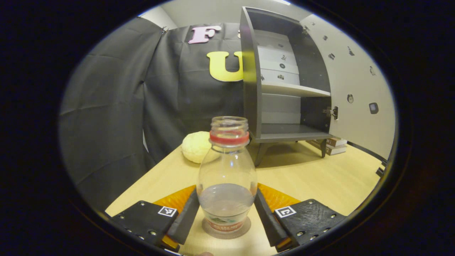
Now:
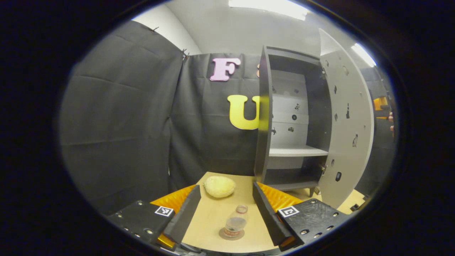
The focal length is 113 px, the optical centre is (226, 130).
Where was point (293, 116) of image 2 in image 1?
[281, 64]
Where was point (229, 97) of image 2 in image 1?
[208, 54]
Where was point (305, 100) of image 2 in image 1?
[292, 54]
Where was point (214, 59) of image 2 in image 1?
[194, 28]
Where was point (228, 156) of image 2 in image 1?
[211, 116]
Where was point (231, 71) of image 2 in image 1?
[210, 35]
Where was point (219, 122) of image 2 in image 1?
[198, 76]
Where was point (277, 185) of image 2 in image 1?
[279, 133]
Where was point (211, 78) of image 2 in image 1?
[189, 41]
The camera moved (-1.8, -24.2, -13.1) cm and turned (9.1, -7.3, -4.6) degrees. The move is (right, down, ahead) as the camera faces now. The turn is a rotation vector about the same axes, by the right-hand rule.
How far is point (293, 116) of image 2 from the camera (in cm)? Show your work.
In image 1: (281, 64)
Lens distortion: too large to triangulate
Estimated depth ≈ 71.5 cm
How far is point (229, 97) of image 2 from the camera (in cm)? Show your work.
In image 1: (208, 54)
Lens distortion: too large to triangulate
Estimated depth ≈ 91.6 cm
